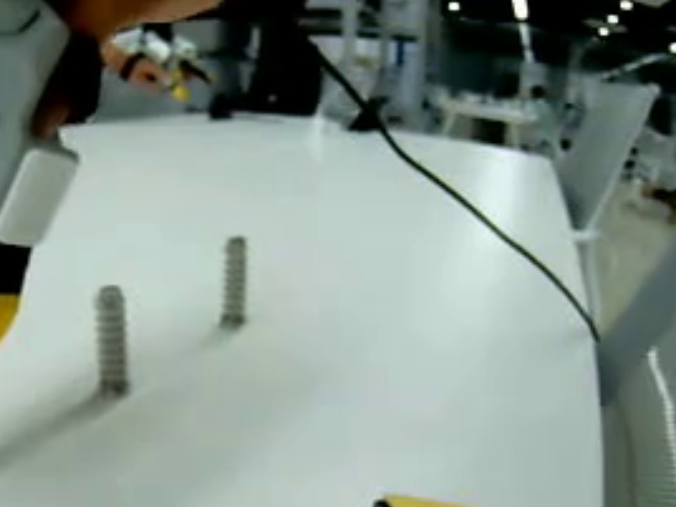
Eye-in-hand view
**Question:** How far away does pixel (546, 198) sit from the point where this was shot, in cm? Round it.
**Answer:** 90 centimeters or so.

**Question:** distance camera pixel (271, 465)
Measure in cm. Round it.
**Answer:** It's 22 centimeters away.

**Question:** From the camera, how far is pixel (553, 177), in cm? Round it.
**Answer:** Looks like 116 centimeters.

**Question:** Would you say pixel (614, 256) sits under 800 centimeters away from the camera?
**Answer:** yes

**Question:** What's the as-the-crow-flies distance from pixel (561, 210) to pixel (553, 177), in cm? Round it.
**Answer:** Roughly 38 centimeters in a straight line.

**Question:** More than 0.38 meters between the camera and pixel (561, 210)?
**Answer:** yes

